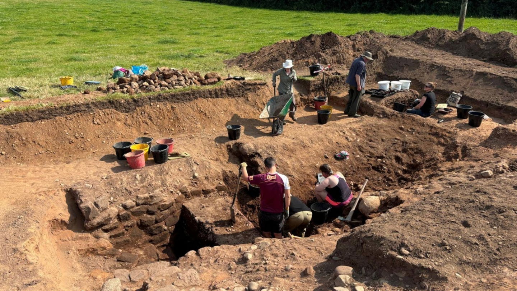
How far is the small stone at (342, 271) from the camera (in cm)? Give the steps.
Endpoints: (334, 271), (353, 270)
True size ~ 24.8 cm
Size in pixels = sqrt((353 - 334)**2 + (271 - 270)**2) = 19 px
Focal length ~ 380 px
Depth = focal length * true size / size in pixels = 380 * 24.8 / 19 = 496.0 cm
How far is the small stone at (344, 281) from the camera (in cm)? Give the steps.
Endpoints: (334, 280), (352, 280)
True size ~ 21.9 cm
Size in pixels = 352 - 334 = 18 px
Depth = focal length * true size / size in pixels = 380 * 21.9 / 18 = 462.3 cm
